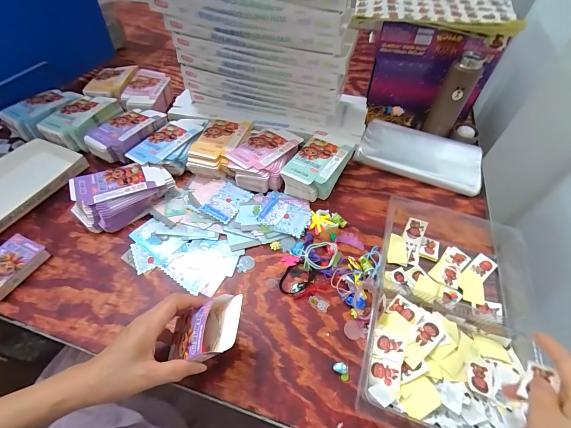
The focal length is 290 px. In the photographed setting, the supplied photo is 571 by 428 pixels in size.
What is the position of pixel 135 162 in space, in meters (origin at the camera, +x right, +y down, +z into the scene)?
(-0.290, -0.100, 0.558)

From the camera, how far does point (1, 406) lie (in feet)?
0.963

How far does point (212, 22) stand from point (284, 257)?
0.432m

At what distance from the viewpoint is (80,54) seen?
80.9 centimetres

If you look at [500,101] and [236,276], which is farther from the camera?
[500,101]

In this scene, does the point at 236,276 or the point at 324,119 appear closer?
the point at 236,276

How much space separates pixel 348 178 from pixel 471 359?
0.365 metres

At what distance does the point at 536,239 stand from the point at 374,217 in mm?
703

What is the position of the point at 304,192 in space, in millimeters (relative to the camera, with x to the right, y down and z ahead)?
(36, -39, 536)

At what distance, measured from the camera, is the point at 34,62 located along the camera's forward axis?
2.348 ft

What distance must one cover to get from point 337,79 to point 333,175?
18.7 centimetres

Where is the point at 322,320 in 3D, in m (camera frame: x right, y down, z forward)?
(0.054, 0.156, 0.421)

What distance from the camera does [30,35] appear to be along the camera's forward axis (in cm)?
68.2

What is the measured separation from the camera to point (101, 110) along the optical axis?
2.049 ft

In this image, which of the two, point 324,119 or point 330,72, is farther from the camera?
point 324,119

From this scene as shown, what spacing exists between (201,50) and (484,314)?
0.670 metres

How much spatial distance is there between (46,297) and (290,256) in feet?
1.222

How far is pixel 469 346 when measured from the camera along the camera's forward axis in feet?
1.238

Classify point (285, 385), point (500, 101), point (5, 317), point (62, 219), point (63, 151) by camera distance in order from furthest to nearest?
point (500, 101), point (63, 151), point (62, 219), point (5, 317), point (285, 385)

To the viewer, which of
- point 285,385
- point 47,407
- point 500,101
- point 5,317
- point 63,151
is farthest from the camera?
point 500,101

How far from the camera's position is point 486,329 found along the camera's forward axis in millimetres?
405

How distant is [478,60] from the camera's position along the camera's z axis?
21.19 inches

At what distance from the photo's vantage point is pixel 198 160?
0.564 m
